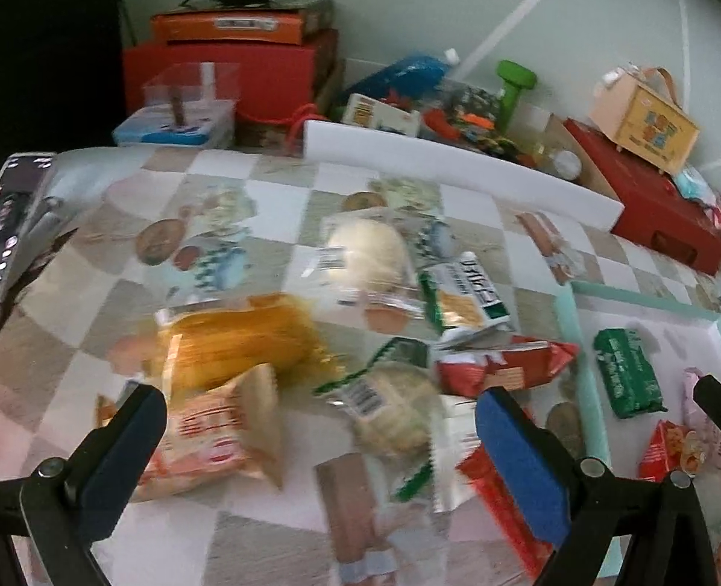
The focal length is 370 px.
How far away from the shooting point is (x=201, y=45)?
1.291ft

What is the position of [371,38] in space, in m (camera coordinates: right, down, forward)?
(0.031, -0.439, 0.535)

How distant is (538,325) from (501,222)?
0.12m

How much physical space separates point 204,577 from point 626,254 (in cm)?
49.3

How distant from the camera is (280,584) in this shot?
138 mm

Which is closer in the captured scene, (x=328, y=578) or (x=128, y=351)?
(x=328, y=578)

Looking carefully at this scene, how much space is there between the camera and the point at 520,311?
0.28 metres

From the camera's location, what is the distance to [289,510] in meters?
0.17

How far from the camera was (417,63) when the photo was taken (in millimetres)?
497

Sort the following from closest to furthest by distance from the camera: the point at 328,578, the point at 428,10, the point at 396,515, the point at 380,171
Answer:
the point at 328,578 < the point at 396,515 < the point at 380,171 < the point at 428,10

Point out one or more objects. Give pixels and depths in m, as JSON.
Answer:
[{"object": "orange-white pack", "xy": [217, 436], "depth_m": 0.146}, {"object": "round bun", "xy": [369, 248], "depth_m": 0.227}, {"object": "white foam board", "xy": [459, 170], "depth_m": 0.378}, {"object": "red pack", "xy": [507, 369], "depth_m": 0.199}, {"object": "yellow pack", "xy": [242, 345], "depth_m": 0.178}, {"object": "green-white pack", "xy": [465, 291], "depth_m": 0.251}]

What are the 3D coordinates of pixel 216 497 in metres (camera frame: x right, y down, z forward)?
(-0.072, 0.107, 0.161)

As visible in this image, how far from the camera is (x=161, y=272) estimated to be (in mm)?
244

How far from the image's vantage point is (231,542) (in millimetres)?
148

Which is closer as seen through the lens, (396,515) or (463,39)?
(396,515)

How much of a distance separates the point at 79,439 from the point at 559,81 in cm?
81.1

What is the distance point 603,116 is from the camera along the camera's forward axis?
1.716 ft

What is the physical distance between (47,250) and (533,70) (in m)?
0.76
